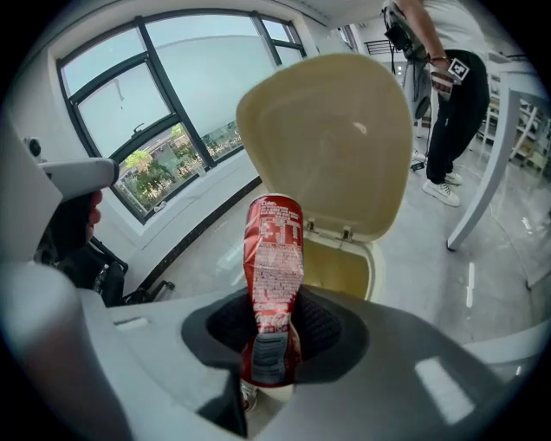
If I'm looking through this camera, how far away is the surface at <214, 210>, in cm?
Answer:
120.4
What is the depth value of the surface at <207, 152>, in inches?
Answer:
47.1
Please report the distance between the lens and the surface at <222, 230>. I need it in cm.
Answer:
113.2
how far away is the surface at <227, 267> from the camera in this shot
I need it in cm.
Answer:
86.7
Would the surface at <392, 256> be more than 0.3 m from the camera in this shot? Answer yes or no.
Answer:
yes
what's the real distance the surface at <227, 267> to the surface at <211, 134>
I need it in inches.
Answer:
55.2
